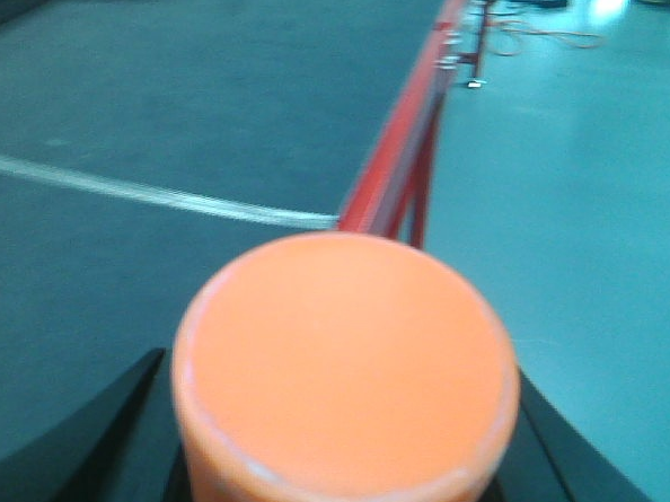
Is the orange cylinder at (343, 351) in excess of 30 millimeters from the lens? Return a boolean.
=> true
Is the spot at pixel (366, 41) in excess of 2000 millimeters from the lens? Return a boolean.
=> false
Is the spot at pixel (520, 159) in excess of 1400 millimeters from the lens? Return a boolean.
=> true
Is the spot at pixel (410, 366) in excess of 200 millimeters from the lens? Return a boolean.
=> false
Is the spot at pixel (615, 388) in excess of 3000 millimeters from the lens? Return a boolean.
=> false
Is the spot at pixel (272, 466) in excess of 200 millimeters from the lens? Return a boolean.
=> false
